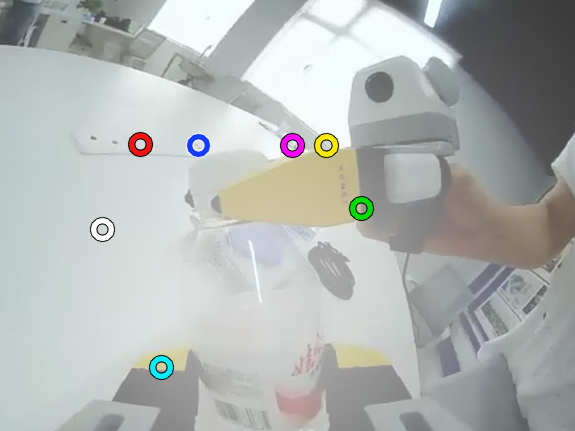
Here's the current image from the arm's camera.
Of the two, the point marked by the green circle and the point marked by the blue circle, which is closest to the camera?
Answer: The point marked by the green circle.
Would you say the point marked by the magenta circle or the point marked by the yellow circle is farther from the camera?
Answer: The point marked by the yellow circle.
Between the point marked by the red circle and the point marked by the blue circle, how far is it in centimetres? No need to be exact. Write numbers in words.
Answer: Sixteen centimetres.
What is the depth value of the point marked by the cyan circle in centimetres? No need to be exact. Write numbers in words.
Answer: Eight centimetres.
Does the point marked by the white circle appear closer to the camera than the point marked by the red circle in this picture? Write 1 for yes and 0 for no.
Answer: 1
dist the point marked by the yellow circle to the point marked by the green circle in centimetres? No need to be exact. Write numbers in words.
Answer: Two hundred fifty-one centimetres.
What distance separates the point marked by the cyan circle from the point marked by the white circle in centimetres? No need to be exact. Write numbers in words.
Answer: Fifteen centimetres.
